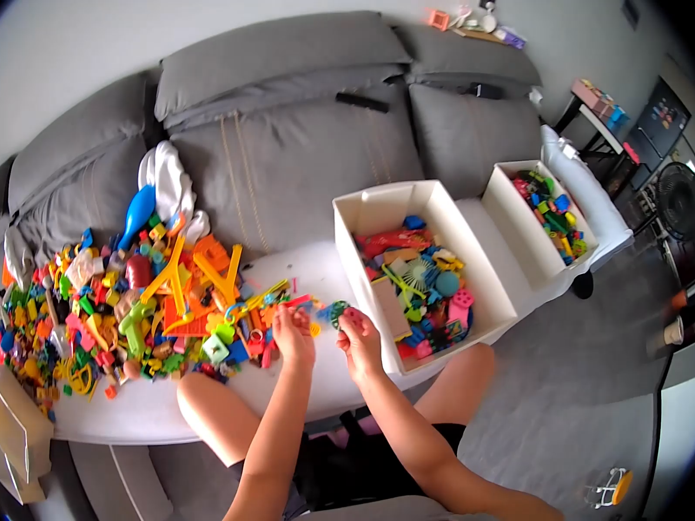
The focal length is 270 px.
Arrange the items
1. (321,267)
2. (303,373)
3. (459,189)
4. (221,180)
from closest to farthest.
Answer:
1. (303,373)
2. (221,180)
3. (321,267)
4. (459,189)

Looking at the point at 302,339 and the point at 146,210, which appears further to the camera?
the point at 146,210

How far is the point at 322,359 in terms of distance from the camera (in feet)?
1.881

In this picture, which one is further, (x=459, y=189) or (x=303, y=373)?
(x=459, y=189)

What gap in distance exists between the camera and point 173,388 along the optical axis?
0.512 metres

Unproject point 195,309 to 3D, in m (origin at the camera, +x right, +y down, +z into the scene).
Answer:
(-0.365, 0.118, 0.565)

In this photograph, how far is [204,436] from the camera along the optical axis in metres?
0.425

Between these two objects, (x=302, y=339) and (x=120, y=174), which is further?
(x=120, y=174)

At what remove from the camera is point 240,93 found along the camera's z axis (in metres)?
0.573

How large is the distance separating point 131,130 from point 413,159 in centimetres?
85.5

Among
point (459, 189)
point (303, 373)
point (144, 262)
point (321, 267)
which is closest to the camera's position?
point (303, 373)

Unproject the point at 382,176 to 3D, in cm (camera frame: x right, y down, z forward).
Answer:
(9.9, -22.8, 70.4)

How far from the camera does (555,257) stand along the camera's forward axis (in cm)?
60.1

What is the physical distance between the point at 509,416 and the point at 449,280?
876mm

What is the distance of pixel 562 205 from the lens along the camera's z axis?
2.310 ft

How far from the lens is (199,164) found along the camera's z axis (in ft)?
1.969

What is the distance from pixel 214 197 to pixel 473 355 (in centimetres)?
73.4

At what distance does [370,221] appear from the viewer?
70.9cm

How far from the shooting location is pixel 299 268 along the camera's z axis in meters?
0.713

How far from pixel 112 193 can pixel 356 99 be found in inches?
29.24

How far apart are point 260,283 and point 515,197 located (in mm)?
790

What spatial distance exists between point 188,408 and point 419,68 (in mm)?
1133

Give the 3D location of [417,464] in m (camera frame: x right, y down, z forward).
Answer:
(0.119, 0.323, 0.323)
